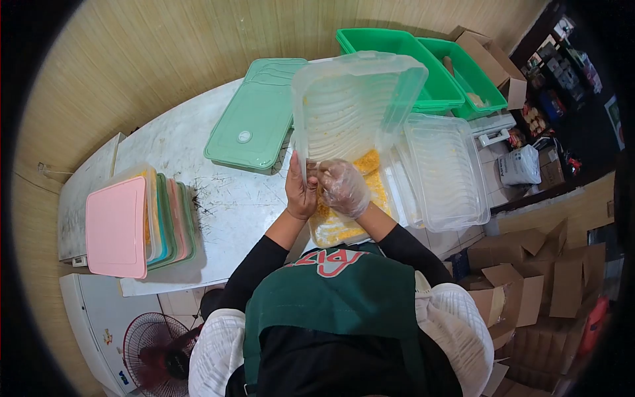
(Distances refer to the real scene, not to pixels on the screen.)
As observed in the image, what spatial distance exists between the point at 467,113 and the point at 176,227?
0.948 m

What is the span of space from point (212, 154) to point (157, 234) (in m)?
0.269

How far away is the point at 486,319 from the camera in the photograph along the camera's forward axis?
601mm

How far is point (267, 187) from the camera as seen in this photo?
1.688ft

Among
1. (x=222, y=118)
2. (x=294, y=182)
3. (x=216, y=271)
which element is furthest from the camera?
(x=222, y=118)

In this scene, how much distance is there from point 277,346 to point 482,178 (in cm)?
59.7

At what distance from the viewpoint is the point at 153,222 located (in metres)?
0.297

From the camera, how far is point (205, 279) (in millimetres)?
451

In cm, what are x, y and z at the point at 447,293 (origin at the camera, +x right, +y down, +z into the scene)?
(18.8, 14.0, 23.7)

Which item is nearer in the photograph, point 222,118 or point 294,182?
point 294,182

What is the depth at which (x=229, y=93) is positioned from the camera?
578 millimetres

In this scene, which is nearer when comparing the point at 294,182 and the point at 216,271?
the point at 294,182

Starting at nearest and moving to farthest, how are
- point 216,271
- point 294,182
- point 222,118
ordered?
point 294,182, point 216,271, point 222,118

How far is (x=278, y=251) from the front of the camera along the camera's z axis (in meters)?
0.405

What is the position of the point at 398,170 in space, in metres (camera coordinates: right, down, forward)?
(0.215, -0.085, 0.535)

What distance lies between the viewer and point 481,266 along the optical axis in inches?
43.08

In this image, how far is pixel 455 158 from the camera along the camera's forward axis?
471mm

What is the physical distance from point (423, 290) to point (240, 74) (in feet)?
3.164

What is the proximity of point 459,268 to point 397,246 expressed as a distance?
1410 millimetres

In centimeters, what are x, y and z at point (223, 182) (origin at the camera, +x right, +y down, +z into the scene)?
(-26.9, -5.0, 51.0)

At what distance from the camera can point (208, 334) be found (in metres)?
0.196

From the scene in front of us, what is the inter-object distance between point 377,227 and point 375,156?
193 mm
